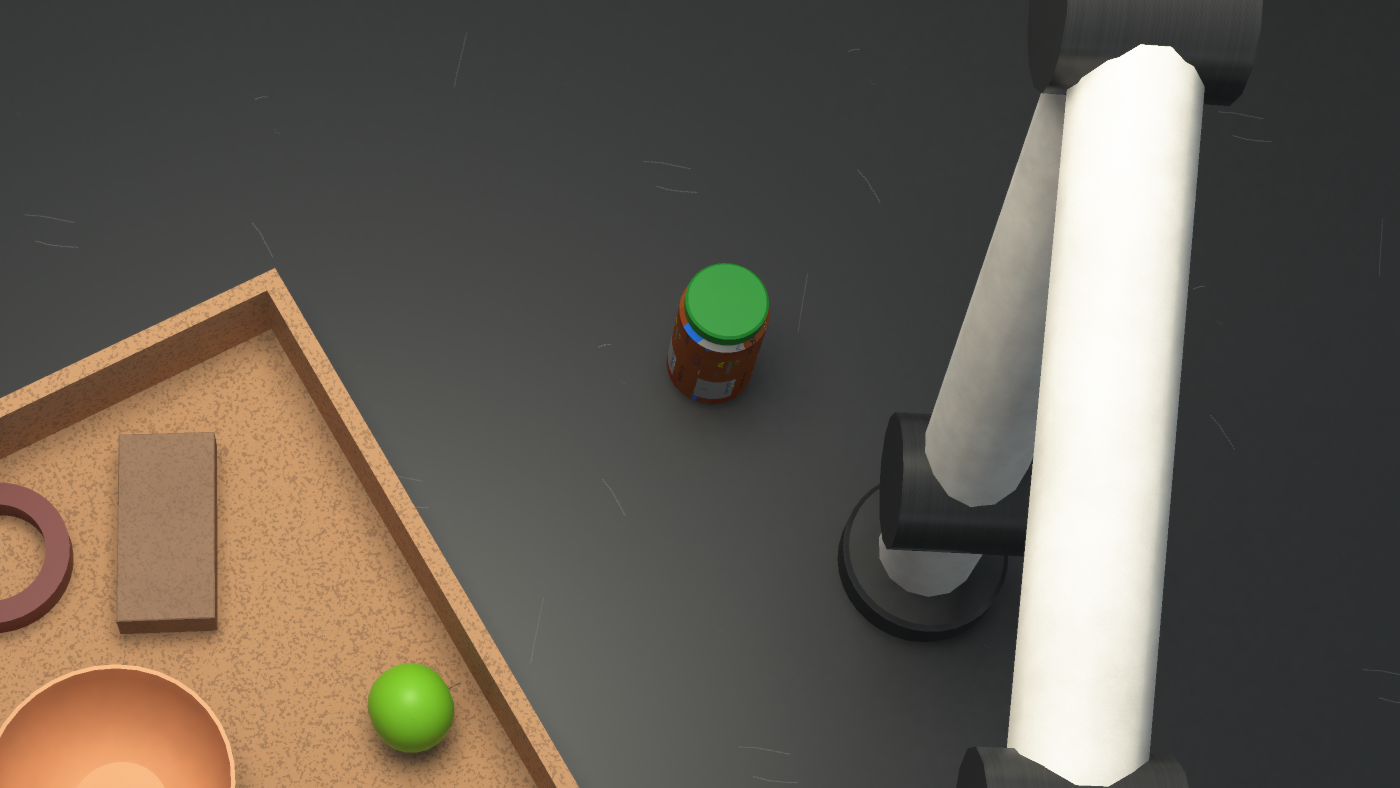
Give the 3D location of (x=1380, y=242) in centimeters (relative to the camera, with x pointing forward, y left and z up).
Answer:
(215.4, -57.6, 12.8)

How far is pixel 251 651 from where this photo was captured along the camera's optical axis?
6.262ft

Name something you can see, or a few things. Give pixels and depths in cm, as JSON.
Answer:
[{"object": "jar", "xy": [718, 333], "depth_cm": 191.4}]

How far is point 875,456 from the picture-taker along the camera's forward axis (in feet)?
6.65

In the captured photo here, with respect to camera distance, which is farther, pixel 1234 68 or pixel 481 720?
pixel 481 720

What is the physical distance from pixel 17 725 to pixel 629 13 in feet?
2.58

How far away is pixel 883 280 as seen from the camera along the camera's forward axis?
2089mm

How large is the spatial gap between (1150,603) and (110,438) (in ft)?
3.07

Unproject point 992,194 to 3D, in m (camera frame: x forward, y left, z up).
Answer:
(2.132, -0.245, 0.167)

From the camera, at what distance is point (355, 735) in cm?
189.2

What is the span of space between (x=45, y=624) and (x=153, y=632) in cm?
8.0

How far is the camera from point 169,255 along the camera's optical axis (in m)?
2.03

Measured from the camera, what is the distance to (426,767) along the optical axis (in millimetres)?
1889

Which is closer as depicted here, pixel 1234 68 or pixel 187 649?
pixel 1234 68

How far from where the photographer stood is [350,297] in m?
2.03

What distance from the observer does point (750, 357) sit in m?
1.96

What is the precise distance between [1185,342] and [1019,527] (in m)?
0.37
